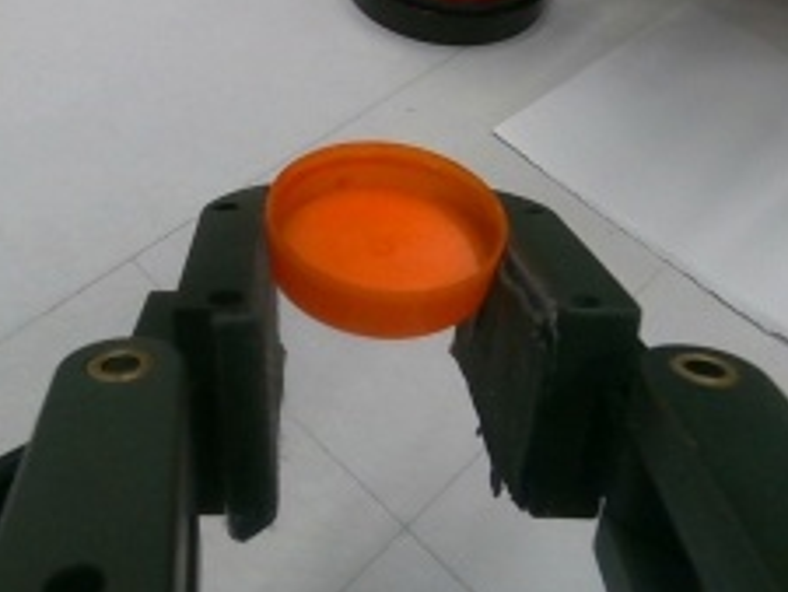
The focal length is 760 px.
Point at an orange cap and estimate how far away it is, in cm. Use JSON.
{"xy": [386, 229], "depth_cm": 10.7}
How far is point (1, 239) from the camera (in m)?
0.188
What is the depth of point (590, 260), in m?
0.093
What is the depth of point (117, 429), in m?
0.068
